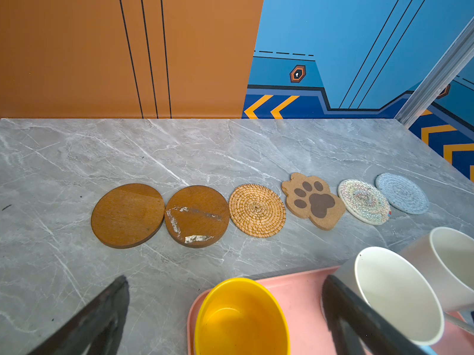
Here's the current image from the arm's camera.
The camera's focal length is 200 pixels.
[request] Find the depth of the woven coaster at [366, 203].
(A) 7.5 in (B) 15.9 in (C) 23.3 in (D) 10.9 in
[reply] B
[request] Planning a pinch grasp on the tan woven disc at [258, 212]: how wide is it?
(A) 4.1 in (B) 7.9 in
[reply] A
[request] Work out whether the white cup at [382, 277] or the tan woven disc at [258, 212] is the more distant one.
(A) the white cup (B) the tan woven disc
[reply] B
